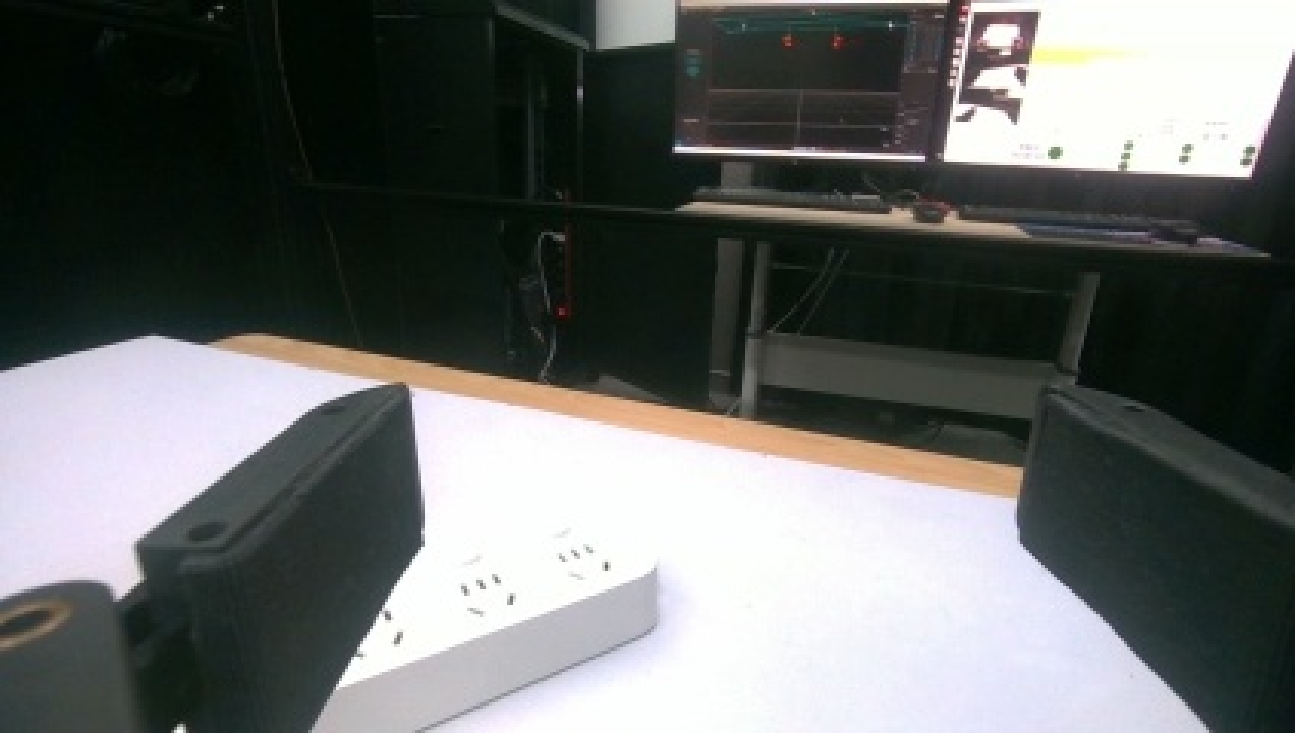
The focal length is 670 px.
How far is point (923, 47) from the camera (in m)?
1.517
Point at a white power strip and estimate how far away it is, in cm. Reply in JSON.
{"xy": [496, 618], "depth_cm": 24.2}
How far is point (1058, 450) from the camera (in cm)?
8.7
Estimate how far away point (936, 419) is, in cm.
203.7
